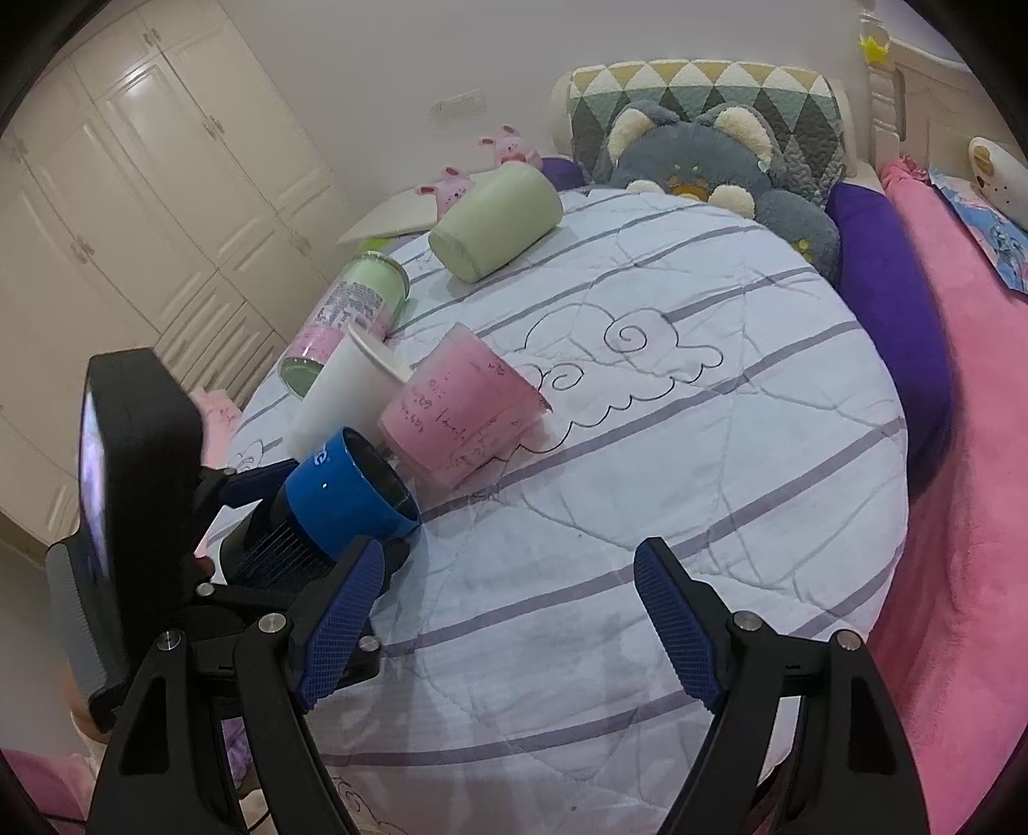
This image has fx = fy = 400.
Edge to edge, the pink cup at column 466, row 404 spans 3 in.
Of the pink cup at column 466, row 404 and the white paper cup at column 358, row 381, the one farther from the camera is the white paper cup.
